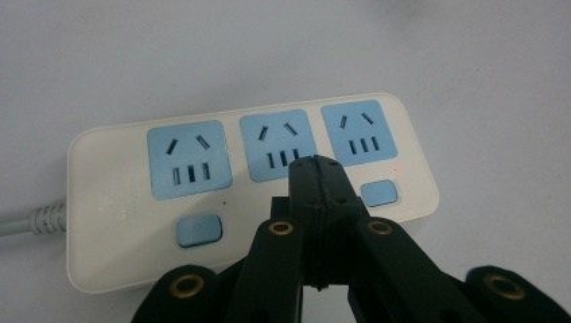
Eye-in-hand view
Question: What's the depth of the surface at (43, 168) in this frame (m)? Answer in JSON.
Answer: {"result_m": 0.150}

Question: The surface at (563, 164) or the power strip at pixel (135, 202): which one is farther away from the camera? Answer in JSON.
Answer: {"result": "surface at (563, 164)"}

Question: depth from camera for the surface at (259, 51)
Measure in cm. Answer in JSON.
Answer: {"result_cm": 19.6}

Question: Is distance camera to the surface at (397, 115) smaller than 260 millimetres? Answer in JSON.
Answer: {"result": true}

